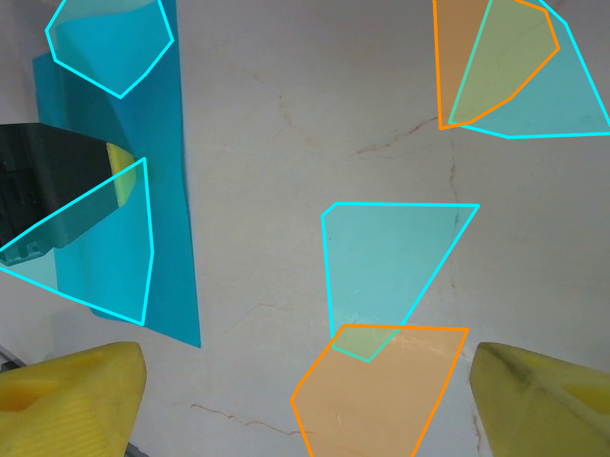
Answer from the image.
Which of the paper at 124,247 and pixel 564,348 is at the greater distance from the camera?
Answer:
Farther: the paper at 124,247
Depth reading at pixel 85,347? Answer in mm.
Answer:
The depth is 317 millimetres.
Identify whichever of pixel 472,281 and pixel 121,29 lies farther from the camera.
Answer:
I think pixel 121,29.
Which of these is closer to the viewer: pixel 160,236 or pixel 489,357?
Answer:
Going with pixel 489,357.
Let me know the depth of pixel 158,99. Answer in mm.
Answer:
Looks like 211 millimetres.
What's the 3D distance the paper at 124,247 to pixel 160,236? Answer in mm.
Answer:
I get 45 millimetres.
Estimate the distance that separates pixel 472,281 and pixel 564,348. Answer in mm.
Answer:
Around 32 millimetres, point to point.
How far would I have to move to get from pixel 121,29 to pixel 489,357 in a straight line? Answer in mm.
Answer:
Close to 254 millimetres.
